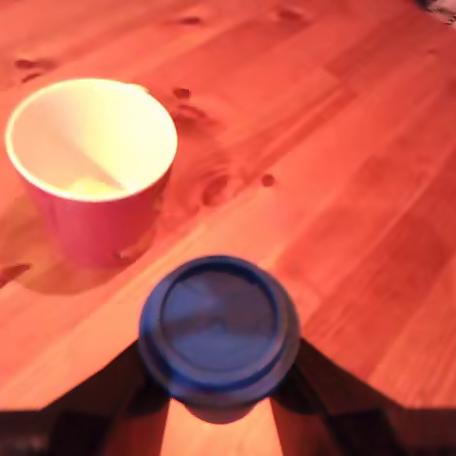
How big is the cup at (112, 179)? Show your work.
True span ≈ 10.1 cm
Endpoints: (60, 82), (147, 243)
Apparent span = sqrt((147 - 60)^2 + (243 - 82)^2) = 183 px
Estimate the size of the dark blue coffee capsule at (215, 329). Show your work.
True span ≈ 3.4 cm
Endpoints: (164, 278), (274, 388)
Apparent span = sqrt((274 - 164)^2 + (388 - 278)^2) = 156 px
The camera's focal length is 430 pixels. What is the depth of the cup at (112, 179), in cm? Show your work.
Depth = focal length * true span / apparent span = 430 * 10.1 / 183 = 23.7 cm
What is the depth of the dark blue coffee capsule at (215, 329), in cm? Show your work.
Depth = focal length * true span / apparent span = 430 * 3.4 / 156 = 9.4 cm
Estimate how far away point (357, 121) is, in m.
0.38
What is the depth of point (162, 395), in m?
0.10
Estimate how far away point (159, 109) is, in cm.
22.5
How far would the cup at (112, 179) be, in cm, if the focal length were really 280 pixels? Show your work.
Depth = focal length * true span / apparent span = 280 * 10.1 / 183 = 15.5 cm
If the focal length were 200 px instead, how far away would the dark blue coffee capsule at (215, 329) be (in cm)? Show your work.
Depth = focal length * true span / apparent span = 200 * 3.4 / 156 = 4.4 cm
